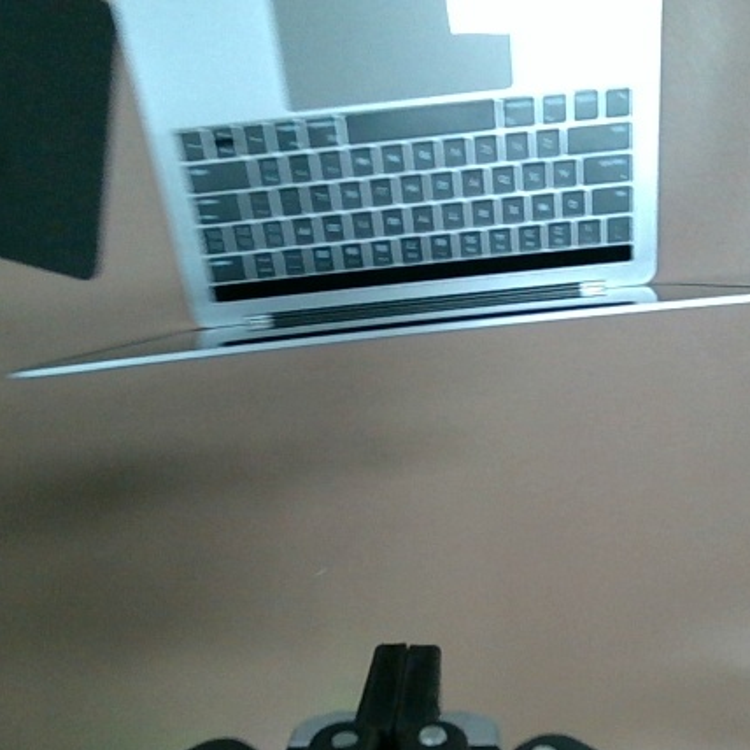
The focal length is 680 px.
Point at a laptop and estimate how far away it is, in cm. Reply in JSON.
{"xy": [382, 167], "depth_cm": 41.1}
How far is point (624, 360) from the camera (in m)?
0.469
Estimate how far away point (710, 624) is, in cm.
55.9
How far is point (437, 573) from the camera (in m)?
0.532
